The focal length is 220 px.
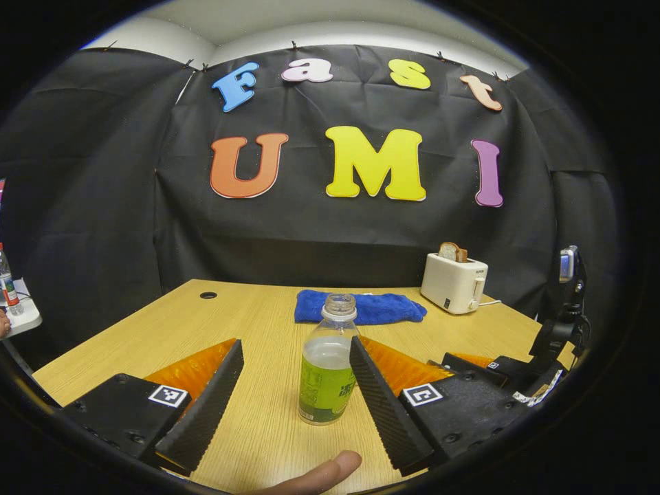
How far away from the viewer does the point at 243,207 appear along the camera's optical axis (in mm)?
633

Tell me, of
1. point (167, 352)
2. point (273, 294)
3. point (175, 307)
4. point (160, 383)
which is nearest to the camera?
point (160, 383)

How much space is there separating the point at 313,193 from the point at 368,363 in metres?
0.59

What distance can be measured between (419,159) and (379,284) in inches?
19.56

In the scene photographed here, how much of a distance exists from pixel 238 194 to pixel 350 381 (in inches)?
25.80

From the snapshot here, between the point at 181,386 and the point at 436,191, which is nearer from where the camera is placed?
the point at 181,386

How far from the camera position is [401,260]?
26.81 inches

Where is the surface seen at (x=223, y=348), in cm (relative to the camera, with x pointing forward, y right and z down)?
(11.7, -6.9, 7.7)

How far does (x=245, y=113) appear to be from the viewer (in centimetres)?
61.9

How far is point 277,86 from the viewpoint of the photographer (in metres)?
0.61

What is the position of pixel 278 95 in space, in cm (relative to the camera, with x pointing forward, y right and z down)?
(61.2, -16.1, -65.1)

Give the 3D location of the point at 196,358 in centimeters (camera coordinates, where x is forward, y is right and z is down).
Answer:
(9.6, -7.6, 7.6)

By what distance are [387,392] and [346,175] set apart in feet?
2.10

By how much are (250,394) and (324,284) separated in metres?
0.49

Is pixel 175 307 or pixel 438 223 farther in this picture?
pixel 438 223

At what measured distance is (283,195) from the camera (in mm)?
632

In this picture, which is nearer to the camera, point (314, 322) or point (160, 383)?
point (160, 383)

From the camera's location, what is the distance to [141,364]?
0.626 feet

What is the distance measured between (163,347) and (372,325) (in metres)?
0.43

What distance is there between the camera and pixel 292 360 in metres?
0.30

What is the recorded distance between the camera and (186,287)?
1.831 feet

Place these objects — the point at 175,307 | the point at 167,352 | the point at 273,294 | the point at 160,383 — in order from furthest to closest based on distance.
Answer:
the point at 273,294 → the point at 175,307 → the point at 167,352 → the point at 160,383

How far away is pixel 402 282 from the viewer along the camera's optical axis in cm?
70.8
